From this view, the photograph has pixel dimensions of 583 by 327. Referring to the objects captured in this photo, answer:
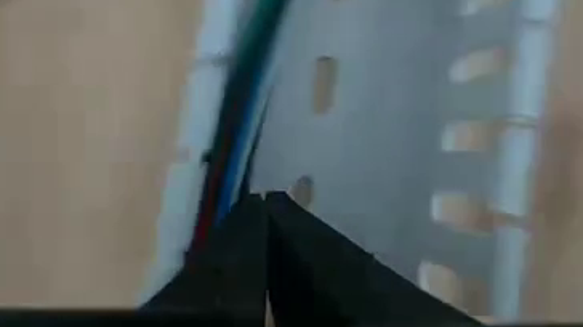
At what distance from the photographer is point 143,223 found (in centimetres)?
11.7

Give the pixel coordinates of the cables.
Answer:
[252,68]

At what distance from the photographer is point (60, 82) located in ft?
0.375

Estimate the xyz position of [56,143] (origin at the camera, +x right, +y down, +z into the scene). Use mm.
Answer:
(-55, -4, 114)

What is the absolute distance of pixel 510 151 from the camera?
127 millimetres

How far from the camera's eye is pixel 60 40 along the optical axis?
11.4cm

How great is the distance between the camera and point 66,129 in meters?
0.115

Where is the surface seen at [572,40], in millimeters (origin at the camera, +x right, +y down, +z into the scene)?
(66, -29, 131)

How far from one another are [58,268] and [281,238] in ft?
0.197

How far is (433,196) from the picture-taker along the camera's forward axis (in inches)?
4.86

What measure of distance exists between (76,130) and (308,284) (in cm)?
7.0

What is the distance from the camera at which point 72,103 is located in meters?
0.115

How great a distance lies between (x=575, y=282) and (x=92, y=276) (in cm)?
11.0

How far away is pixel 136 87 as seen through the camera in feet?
0.383

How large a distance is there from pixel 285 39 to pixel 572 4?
0.069 metres
